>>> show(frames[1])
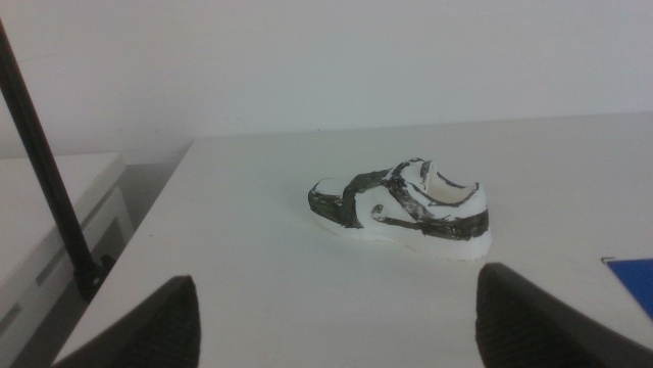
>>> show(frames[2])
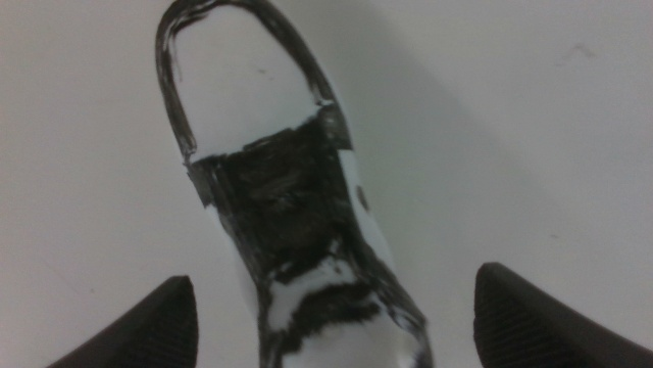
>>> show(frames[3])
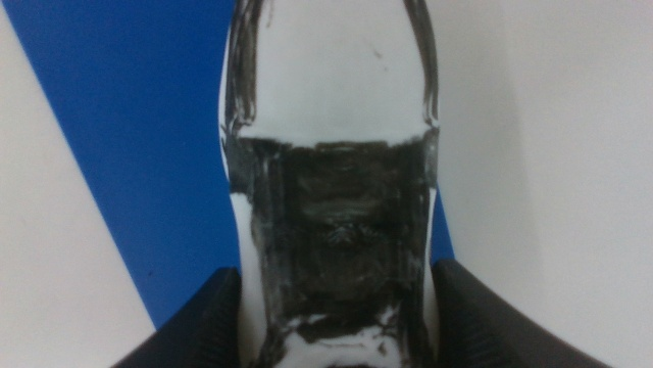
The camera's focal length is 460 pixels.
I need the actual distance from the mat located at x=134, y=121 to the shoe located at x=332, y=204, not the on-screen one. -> 72 mm
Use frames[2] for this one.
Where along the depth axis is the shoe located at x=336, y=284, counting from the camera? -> 118 mm
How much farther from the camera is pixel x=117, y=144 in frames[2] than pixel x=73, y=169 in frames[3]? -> 25 mm
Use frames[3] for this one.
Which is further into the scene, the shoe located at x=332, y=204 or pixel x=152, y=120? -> Pixel x=152, y=120
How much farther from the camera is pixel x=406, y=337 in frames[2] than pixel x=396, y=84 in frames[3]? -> 26 mm
